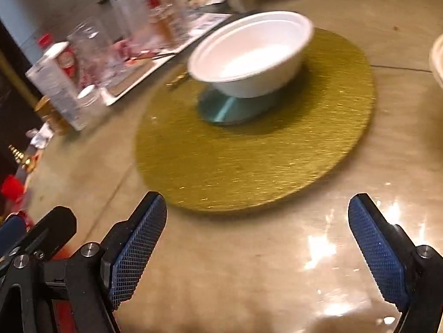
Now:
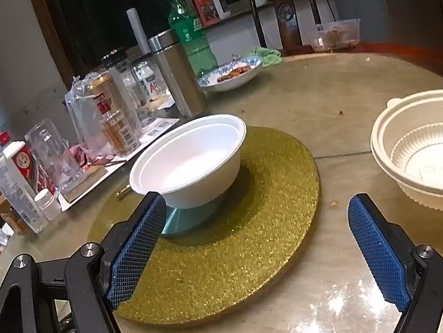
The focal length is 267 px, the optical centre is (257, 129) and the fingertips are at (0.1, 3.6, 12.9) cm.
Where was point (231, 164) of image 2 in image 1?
[295, 58]
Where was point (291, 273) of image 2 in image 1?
[345, 169]
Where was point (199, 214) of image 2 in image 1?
[258, 104]
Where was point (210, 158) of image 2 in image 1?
[272, 51]
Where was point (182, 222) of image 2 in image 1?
[241, 110]
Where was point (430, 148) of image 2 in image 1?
out of view
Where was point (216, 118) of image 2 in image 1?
[278, 14]
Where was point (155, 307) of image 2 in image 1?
[210, 194]
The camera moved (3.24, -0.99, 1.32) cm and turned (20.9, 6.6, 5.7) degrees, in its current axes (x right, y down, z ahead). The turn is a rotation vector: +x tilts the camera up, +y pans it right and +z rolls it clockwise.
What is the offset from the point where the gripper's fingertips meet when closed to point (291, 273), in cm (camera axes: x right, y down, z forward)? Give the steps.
In image 1: (345, 169)
Lens distortion: large, but it mostly cancels out here
With the camera's turn undone = (345, 169) rotated by (-20.9, -6.6, -5.7) degrees = (329, 267)
Shift in x = 329 - 291 = 38 px
Pixels from centre = 329 - 257 = 72 px
Depth = (focal length * move right - pixels from centre * move ahead) / shift = (267 * 3.24 - 72 * 1.32) / 38 = (865.08 - 95.04) / 38 = 770.04 / 38 = 20.3 cm
Right of the camera ~ 2.9 cm
Down from the camera ~ 12.3 cm
From the fingertips = (right, down, depth) - fingertips = (2.9, 12.3, 20.3) - (0.1, 3.6, 12.9) = (2.8, 8.7, 7.4) cm
Would closing now pinch that exact spot? no
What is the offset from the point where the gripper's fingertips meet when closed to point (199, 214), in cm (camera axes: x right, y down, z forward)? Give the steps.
In image 1: (258, 104)
Lens distortion: too large to triangulate
Depth by eye ~ 27.6 cm
Right of the camera ~ -6.3 cm
Down from the camera ~ 9.3 cm
From the fingertips = (right, down, depth) - fingertips = (-6.3, 9.3, 27.6) - (0.1, 3.6, 12.9) = (-6.4, 5.7, 14.7) cm
Would closing now pinch that exact spot? no
